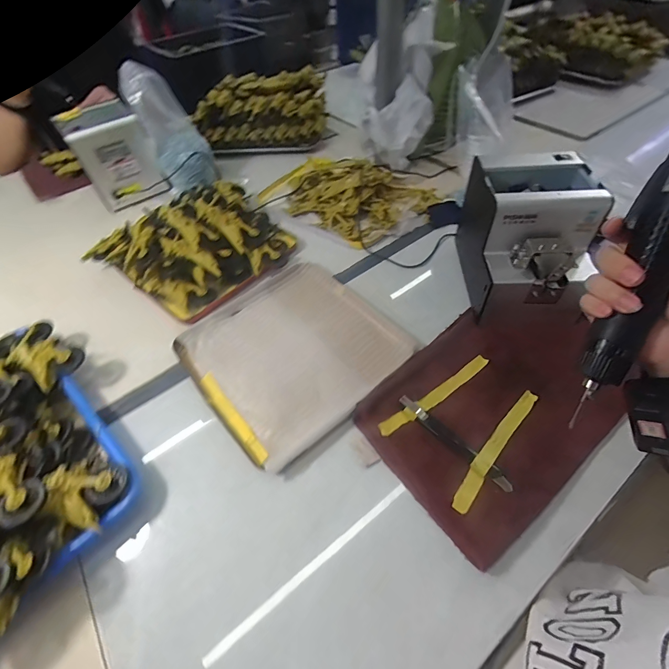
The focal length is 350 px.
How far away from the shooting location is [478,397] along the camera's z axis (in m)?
0.41

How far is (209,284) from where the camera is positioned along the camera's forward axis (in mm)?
540

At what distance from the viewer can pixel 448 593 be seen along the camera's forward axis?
30.7 cm

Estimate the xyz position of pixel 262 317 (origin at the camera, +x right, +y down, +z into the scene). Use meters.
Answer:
(-0.105, -0.025, 0.513)

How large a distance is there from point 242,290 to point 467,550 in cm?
42.8

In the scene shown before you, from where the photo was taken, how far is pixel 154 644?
292mm

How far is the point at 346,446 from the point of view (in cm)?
38.4

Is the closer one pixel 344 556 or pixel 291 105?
pixel 344 556

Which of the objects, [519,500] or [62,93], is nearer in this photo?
[519,500]

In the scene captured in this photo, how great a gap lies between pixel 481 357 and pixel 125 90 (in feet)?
2.31

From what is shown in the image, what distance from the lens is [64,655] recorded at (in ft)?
0.97

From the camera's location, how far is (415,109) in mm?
603

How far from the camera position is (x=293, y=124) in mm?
771

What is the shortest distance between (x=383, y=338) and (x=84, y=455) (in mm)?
372

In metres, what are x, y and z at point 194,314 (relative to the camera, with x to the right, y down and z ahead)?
(-0.205, -0.030, 0.517)

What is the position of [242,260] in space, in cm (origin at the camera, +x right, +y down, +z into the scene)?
(-14.2, -11.4, 54.1)

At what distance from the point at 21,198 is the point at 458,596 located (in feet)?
3.35

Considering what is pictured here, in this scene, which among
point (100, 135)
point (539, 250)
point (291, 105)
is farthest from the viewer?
point (291, 105)

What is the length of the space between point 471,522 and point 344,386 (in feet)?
0.62

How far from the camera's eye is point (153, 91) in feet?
1.98

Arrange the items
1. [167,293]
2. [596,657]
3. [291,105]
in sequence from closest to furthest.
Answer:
[596,657] → [167,293] → [291,105]

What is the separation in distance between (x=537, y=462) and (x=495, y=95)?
1.805 ft

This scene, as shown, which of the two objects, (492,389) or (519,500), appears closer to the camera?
(519,500)
